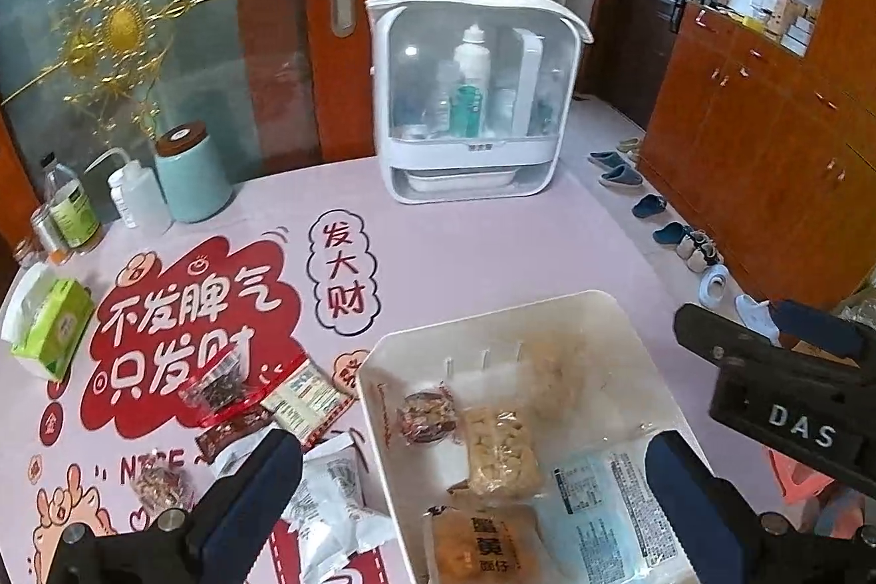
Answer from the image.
Query: Compute the depth of the teal canister in camera coordinates. A rough figure will do.
Result: 46 cm
Query: The small dark round snack — how wide is it in reality? A rough figure will do.
Result: 5 cm
